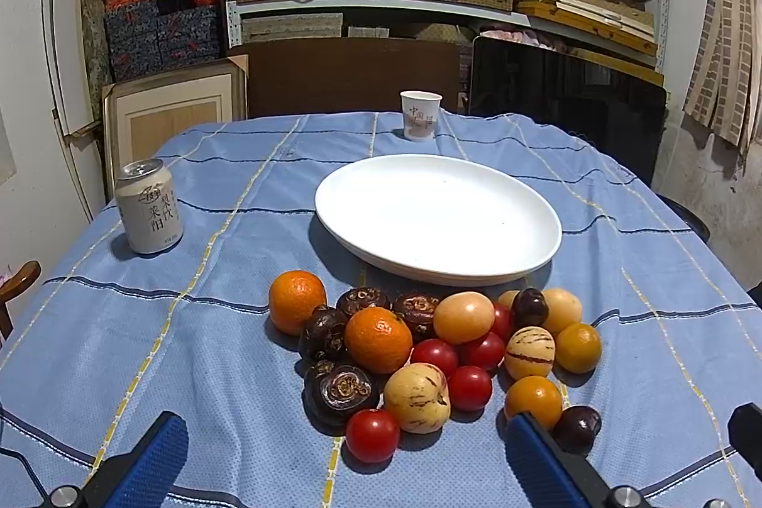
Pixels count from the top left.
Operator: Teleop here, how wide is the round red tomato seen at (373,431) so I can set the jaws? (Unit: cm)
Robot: around 2.9 cm
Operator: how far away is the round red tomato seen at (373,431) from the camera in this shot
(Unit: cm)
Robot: around 20.0 cm
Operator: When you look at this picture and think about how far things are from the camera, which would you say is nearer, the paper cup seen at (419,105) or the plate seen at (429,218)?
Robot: the plate
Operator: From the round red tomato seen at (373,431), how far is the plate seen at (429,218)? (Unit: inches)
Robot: around 10.8 in
